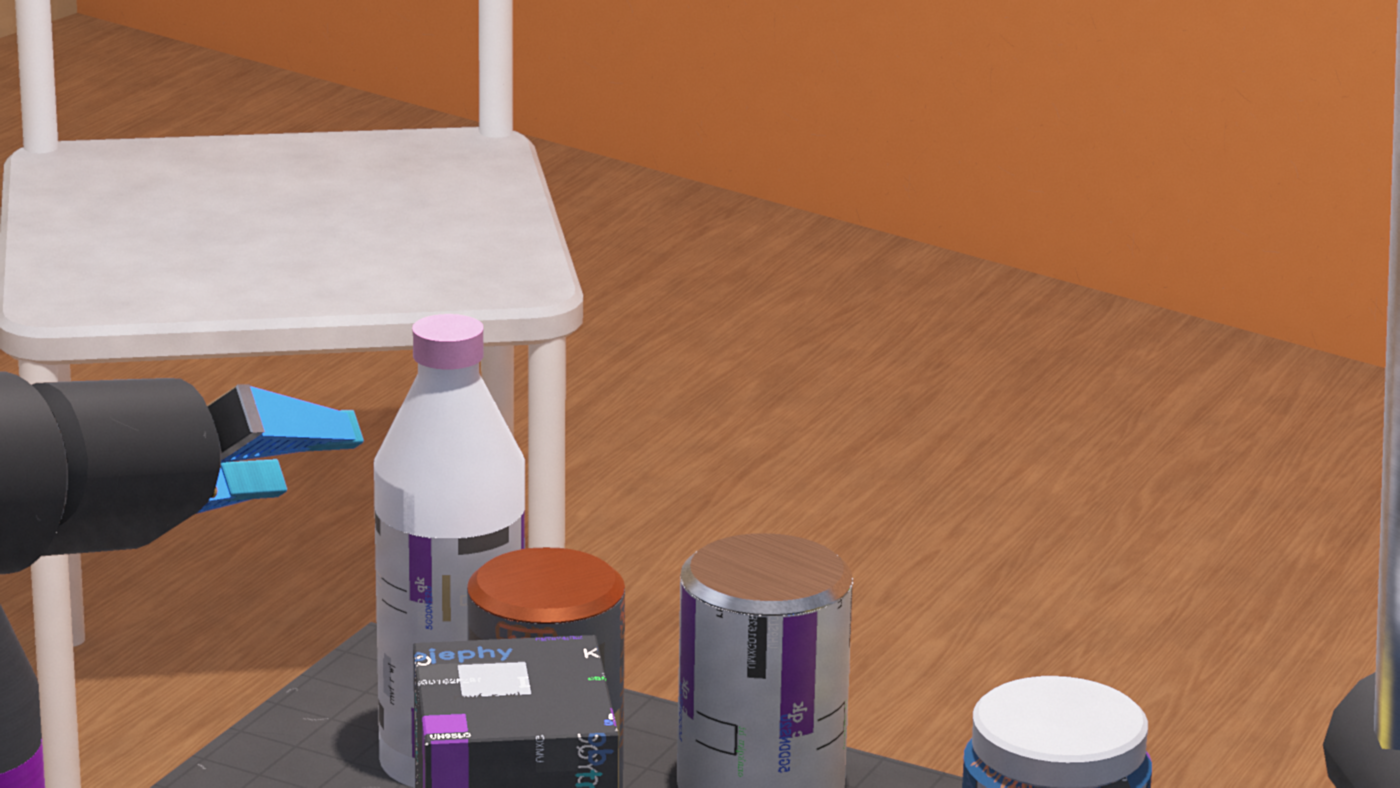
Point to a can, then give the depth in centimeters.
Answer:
[763, 664], 155.9 centimeters

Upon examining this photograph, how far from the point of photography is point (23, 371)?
2.725 m

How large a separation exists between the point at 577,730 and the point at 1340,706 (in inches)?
13.70

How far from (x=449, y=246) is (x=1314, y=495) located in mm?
1076

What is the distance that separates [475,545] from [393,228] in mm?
1355

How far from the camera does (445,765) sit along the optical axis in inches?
49.68

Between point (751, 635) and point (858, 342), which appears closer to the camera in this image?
point (751, 635)

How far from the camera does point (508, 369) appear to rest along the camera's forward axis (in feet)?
10.487

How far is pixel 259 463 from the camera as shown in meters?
1.247

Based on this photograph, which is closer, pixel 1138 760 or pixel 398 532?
pixel 1138 760

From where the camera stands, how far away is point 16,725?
1395 mm

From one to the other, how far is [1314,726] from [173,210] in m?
1.057

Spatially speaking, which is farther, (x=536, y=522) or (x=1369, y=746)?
(x=536, y=522)

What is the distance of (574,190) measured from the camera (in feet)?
14.140

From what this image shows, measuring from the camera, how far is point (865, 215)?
4.212m

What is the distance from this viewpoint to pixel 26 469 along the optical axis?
1.110 metres

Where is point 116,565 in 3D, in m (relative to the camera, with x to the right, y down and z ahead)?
(-0.536, 0.158, 3.384)

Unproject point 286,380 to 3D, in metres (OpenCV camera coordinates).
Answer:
(-0.425, -0.014, 3.783)
